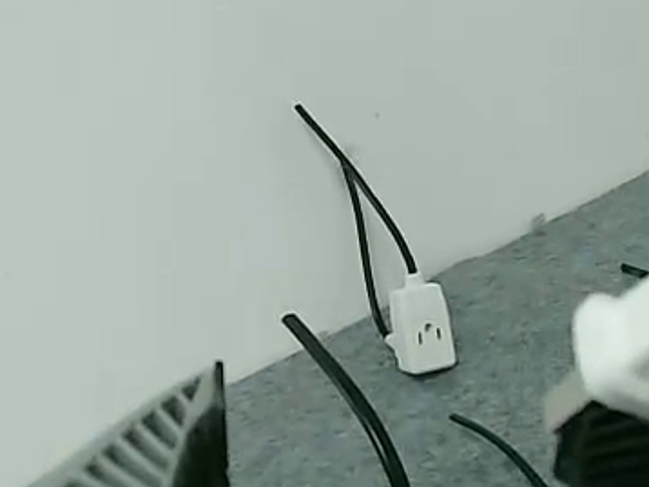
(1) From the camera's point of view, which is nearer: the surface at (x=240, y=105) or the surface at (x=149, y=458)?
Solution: the surface at (x=149, y=458)
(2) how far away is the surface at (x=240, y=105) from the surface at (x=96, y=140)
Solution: 9 centimetres
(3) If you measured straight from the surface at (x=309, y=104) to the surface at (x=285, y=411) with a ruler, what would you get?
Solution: 19 centimetres
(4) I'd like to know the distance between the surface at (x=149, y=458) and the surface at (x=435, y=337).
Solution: 39 centimetres
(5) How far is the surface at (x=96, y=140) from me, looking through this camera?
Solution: 47 centimetres
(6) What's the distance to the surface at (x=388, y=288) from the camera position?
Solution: 58 centimetres
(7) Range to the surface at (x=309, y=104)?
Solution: 52 centimetres
